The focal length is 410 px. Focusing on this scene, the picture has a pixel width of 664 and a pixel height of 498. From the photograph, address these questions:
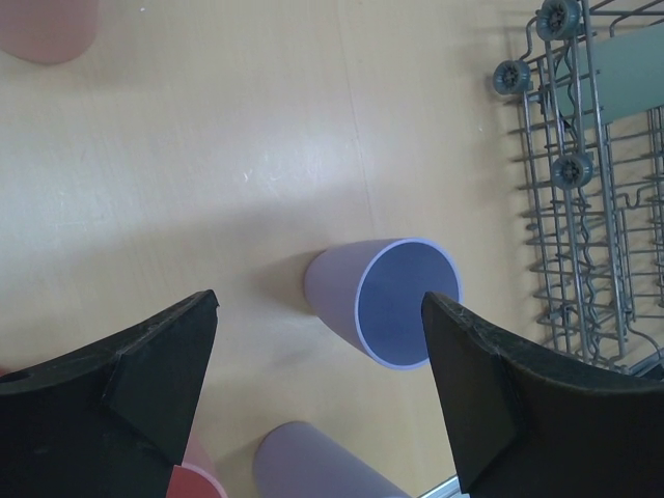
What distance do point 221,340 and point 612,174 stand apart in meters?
0.49

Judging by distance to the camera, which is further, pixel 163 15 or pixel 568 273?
pixel 568 273

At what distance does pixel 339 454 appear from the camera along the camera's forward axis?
263 millimetres

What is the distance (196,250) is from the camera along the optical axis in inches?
11.07

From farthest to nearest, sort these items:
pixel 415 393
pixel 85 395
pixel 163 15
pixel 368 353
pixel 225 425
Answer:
1. pixel 415 393
2. pixel 225 425
3. pixel 163 15
4. pixel 368 353
5. pixel 85 395

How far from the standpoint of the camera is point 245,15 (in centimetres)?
28.7

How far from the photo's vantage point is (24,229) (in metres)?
0.24

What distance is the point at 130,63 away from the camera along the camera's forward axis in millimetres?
257

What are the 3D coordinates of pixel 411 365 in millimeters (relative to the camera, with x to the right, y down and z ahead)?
(45, 66, 241)

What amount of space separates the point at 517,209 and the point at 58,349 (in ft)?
1.35

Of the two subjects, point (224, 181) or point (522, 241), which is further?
point (522, 241)

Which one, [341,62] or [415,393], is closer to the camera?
[341,62]

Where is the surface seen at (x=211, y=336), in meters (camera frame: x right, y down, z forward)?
(-0.045, 0.030, 0.148)

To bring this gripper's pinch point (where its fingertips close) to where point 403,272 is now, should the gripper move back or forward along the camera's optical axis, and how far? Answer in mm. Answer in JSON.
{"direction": "forward", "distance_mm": 138}

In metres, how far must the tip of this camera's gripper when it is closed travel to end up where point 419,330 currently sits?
0.14

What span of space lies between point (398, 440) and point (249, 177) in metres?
0.27

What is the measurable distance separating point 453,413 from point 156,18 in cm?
29.0

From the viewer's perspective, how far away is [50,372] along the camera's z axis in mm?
78

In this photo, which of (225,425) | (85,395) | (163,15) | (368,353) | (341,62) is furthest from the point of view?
(341,62)

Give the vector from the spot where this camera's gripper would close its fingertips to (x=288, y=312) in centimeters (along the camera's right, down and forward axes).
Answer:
(-3.0, 2.8, 16.4)

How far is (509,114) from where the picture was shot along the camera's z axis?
409 millimetres

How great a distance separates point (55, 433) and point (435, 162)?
0.35m

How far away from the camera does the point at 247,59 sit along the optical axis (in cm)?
29.0

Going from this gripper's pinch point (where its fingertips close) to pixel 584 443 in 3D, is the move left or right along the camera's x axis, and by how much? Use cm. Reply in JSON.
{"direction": "right", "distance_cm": 4.1}

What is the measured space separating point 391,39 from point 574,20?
0.462ft

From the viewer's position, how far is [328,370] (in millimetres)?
332

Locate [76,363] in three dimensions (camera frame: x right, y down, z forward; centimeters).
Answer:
(-5.4, 2.3, 8.4)
